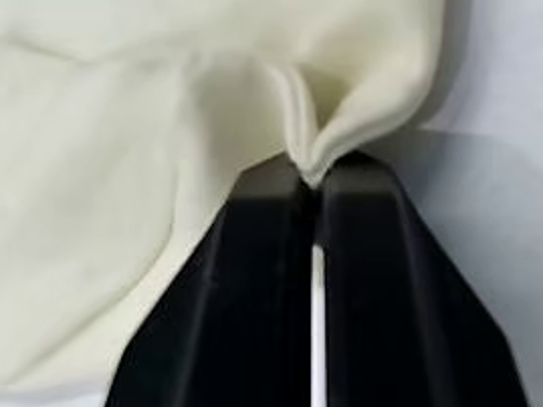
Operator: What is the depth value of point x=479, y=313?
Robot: ~6.3 cm
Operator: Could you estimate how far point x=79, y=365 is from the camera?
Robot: ~14.5 cm
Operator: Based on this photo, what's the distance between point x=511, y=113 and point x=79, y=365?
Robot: ~10.7 cm
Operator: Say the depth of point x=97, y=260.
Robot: ~14.6 cm
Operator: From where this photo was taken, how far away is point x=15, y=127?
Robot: ~17.9 cm
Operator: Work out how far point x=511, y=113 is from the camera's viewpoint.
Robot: ~8.8 cm
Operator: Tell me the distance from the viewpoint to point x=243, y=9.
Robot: ~12.1 cm
